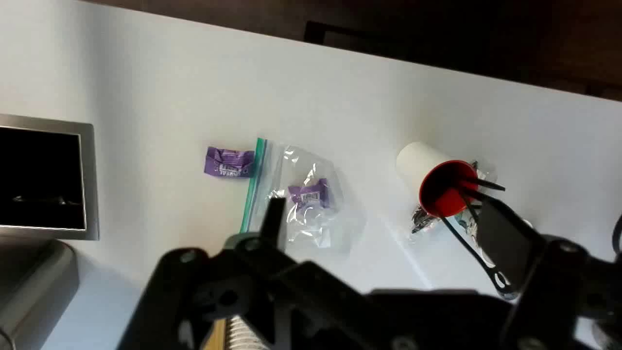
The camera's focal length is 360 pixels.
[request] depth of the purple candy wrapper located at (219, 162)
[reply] 523 millimetres.
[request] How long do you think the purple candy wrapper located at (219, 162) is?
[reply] 69 millimetres.
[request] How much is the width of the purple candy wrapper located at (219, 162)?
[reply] 40 millimetres.
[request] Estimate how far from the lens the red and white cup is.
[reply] 551 millimetres.
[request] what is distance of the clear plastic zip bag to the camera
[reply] 593 millimetres.
